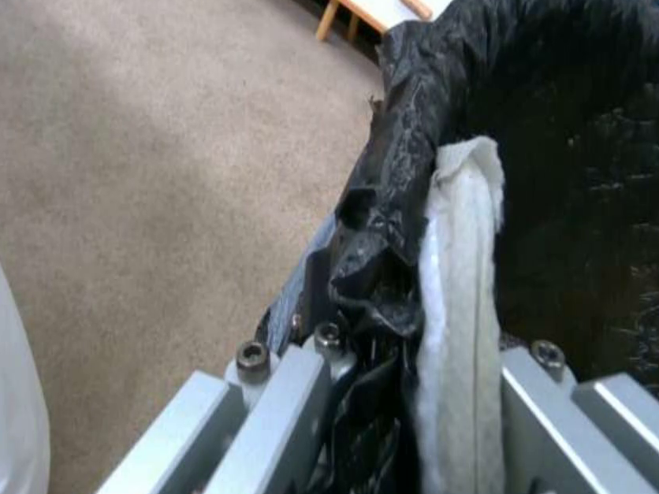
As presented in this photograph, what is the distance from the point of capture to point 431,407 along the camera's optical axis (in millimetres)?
90

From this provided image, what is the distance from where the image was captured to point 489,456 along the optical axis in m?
0.088

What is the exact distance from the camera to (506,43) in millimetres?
134

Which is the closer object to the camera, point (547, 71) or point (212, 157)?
point (547, 71)

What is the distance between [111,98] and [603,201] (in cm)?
85.9

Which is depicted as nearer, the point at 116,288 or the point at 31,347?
the point at 31,347

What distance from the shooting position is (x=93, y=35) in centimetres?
89.8

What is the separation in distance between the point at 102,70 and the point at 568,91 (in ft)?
3.035

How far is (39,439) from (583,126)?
1.363 feet

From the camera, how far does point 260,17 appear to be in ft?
4.338

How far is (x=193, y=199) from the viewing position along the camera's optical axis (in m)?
0.699

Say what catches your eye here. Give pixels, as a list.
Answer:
- white tissue (463, 280)

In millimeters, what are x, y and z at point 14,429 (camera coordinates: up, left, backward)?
(-100, 229, -284)

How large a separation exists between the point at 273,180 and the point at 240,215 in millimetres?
122

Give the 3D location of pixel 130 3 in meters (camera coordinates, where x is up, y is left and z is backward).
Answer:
(0.497, 0.540, -1.052)

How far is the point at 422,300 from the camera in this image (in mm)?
97

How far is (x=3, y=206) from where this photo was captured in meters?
0.555

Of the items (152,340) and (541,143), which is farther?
(152,340)
